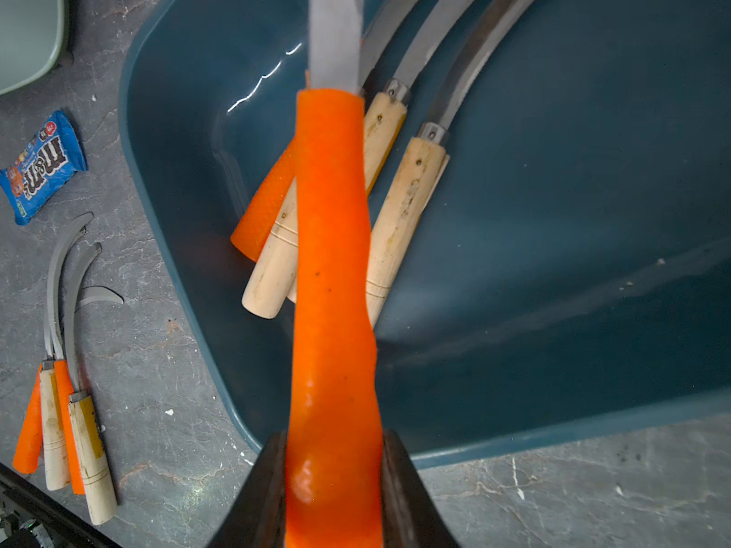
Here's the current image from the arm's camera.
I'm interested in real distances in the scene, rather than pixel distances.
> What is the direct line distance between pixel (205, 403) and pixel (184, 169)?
Measured point to point, pixel (205, 403) and pixel (184, 169) are 19.4 centimetres apart.
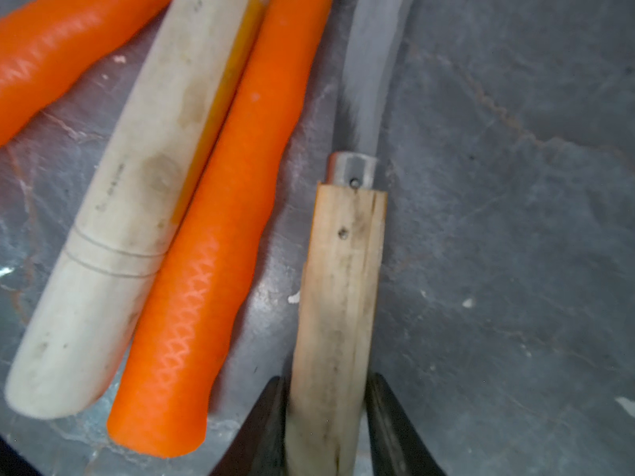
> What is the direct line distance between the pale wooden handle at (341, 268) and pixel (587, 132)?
Measured point to point, the pale wooden handle at (341, 268) and pixel (587, 132) are 8.4 centimetres apart.
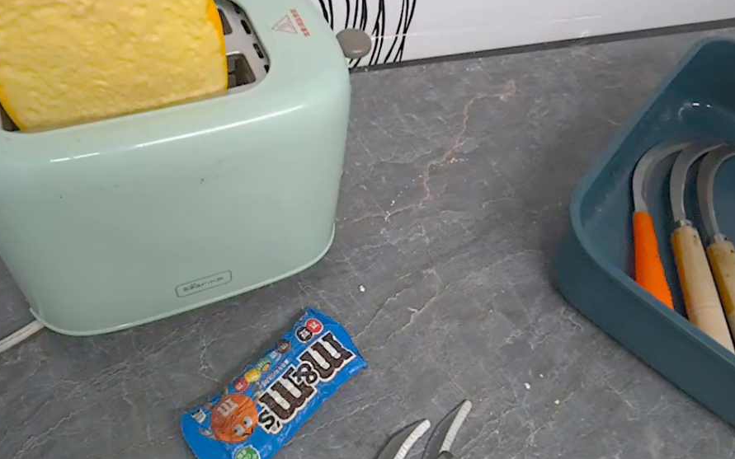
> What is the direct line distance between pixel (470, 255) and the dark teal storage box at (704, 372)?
Measured point to point, pixel (470, 255) and the dark teal storage box at (704, 372) are 18.4 centimetres apart.
